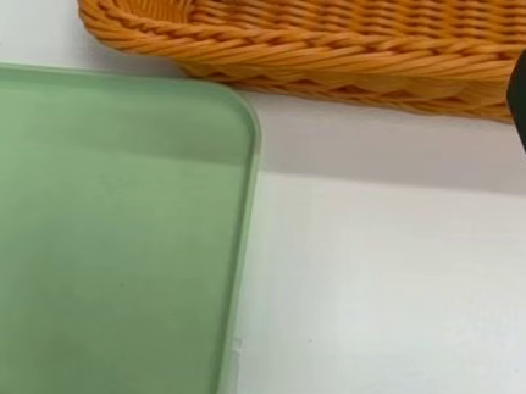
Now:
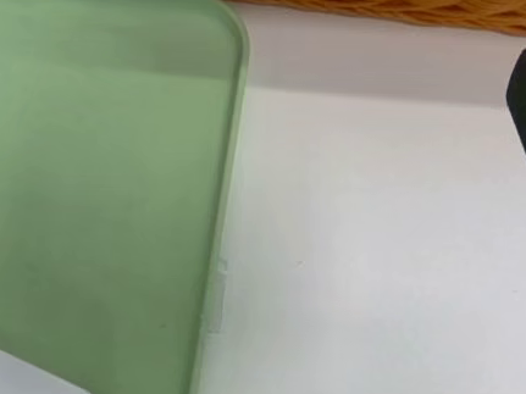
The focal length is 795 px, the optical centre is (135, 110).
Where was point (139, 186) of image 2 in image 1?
[158, 266]
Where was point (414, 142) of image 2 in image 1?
[418, 225]
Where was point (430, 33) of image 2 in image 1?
[431, 121]
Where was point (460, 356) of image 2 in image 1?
out of view
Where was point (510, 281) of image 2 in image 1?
[512, 361]
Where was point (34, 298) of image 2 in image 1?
[58, 374]
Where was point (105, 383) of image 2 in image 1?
out of view
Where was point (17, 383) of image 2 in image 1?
out of view
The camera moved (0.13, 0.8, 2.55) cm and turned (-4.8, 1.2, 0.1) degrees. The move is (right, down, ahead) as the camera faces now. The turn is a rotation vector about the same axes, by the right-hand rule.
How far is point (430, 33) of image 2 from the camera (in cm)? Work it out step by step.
Match in image 1: (431, 121)
Lens distortion: small
Without the rotation = (431, 121) rotated by (4.8, -1.2, -0.1) degrees = (413, 54)
Disparity in y = 54 − 33 = 21 px
Pixels from centre = 54 − 110 = -56 px
Depth = (focal length × move down − pixels from centre × move ahead) ÷ disparity = (795 × 0.8 − (-56) × 2.55) ÷ 21 = (636 − (-142.8)) ÷ 21 = 778.8 ÷ 21 = 37.1 cm
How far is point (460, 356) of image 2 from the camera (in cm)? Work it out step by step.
Match in image 1: out of view, so can't triangulate
Depth by eye ≈ 30.5 cm
